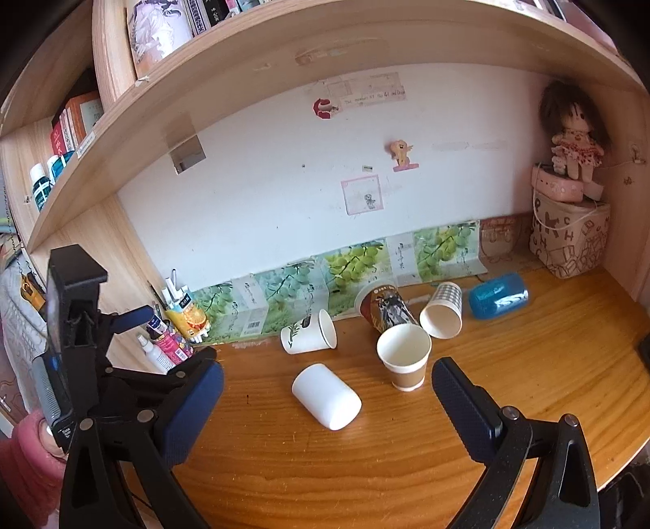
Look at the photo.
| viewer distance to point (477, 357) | 33.5 cm |
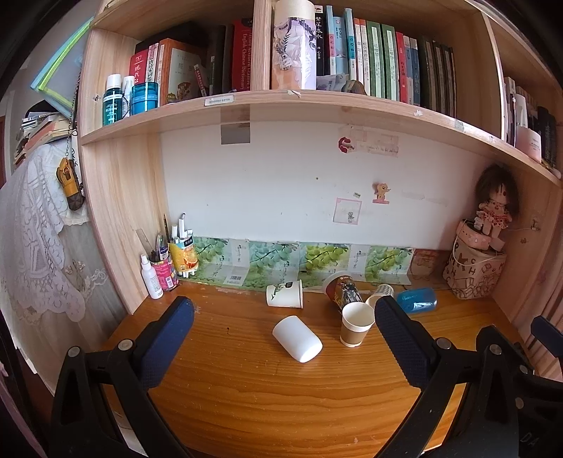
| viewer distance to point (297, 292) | 49.0 cm |
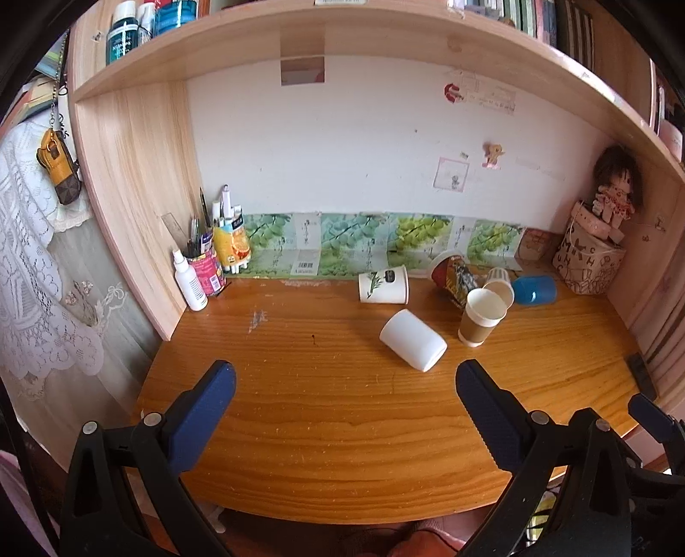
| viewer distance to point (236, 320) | 45.9 cm |
